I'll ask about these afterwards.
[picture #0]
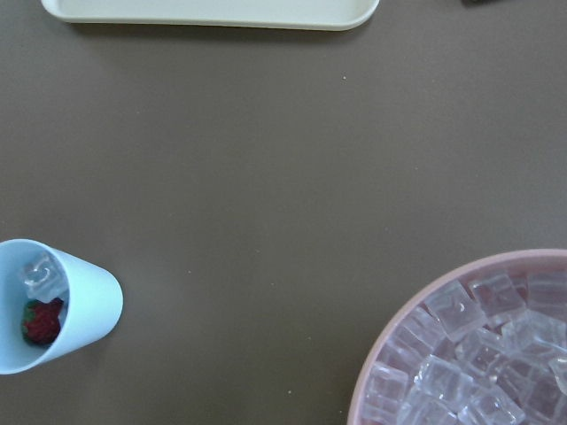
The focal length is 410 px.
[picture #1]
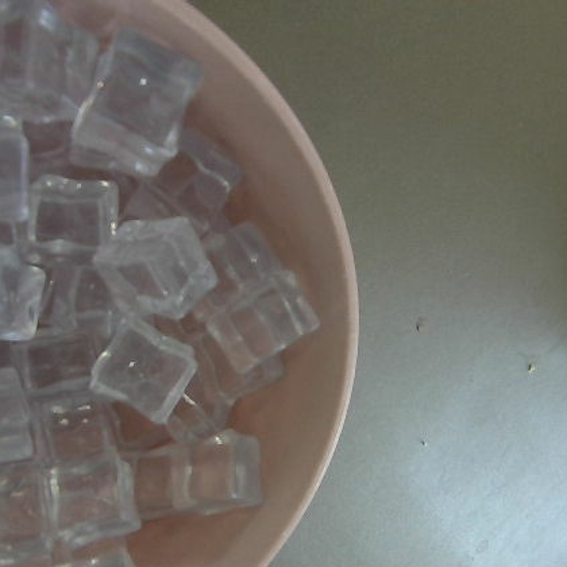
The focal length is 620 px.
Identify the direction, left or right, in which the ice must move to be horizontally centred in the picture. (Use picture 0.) Left.
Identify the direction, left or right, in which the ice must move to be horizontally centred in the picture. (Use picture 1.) Right.
